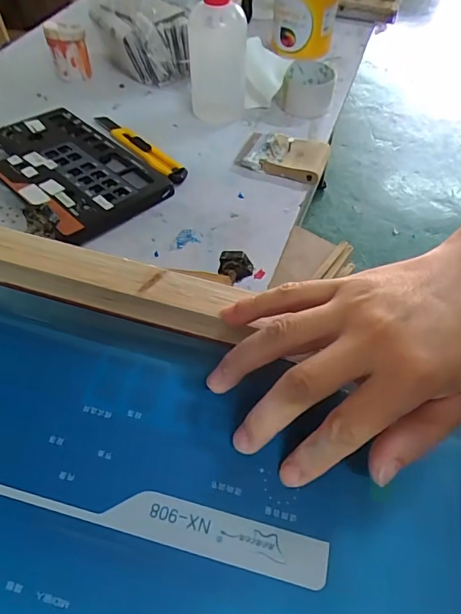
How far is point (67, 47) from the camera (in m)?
0.663
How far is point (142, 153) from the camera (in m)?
0.595
